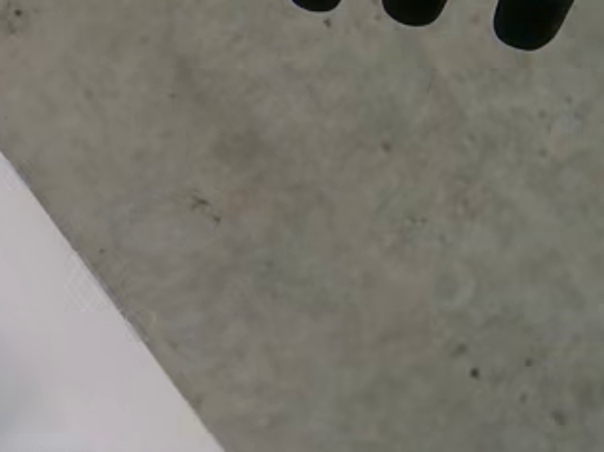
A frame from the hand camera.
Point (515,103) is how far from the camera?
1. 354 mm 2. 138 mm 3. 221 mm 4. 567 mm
4.
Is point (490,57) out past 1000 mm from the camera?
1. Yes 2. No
2.
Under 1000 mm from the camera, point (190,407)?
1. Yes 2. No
1.
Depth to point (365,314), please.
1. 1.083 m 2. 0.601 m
2.
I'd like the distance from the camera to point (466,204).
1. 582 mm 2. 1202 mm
1.
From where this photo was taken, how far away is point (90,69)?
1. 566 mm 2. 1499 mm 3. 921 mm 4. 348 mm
1.
